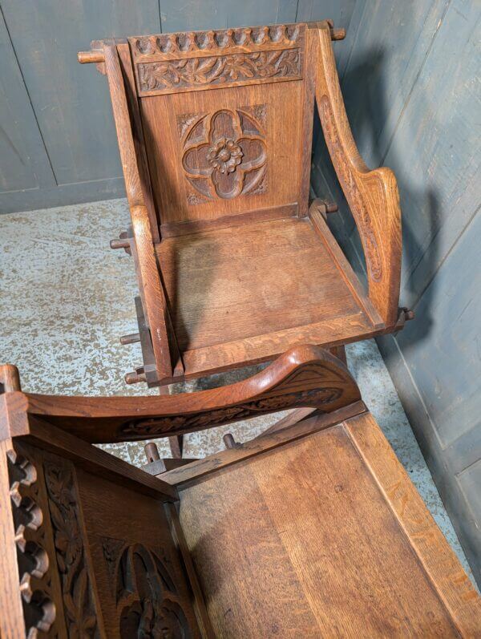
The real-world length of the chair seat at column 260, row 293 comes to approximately 0.5 metres.
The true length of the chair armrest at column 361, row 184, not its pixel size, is 0.7 metres.
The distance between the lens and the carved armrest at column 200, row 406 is 1.2 metres.
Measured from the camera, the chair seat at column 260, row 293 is 1.7 metres away.
